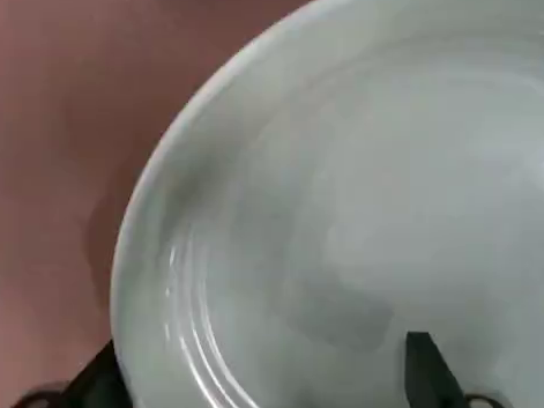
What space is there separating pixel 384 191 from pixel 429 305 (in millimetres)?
42

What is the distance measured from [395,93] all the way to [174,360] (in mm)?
102

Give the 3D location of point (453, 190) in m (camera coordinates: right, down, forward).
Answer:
(0.055, -0.004, 0.132)

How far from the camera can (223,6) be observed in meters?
0.113

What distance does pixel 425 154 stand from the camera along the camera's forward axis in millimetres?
129

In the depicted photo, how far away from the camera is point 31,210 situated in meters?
0.137

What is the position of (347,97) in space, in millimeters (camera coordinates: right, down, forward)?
(21, -30, 123)

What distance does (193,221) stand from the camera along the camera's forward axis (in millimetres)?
130

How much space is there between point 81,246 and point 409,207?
10.1cm

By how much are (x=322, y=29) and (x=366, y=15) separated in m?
0.011

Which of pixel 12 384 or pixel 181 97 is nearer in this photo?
pixel 181 97

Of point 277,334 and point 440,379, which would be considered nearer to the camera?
point 440,379

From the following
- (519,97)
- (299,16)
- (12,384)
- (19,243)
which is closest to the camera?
(299,16)

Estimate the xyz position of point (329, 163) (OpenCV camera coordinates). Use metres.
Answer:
(0.017, -0.012, 0.131)

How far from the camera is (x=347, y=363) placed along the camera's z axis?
15.2cm

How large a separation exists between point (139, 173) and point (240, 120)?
0.118ft

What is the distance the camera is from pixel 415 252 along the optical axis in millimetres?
139

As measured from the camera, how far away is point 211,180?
126 mm

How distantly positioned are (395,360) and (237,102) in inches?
3.95

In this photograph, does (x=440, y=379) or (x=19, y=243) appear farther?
(x=19, y=243)

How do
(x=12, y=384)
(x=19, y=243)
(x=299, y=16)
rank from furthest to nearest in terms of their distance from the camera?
1. (x=12, y=384)
2. (x=19, y=243)
3. (x=299, y=16)

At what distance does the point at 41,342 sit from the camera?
0.156 meters

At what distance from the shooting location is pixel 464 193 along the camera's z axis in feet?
0.434
